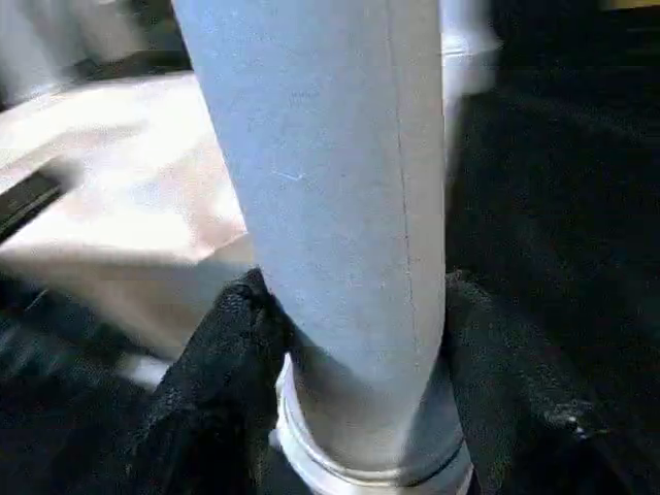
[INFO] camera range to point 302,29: 54 millimeters.
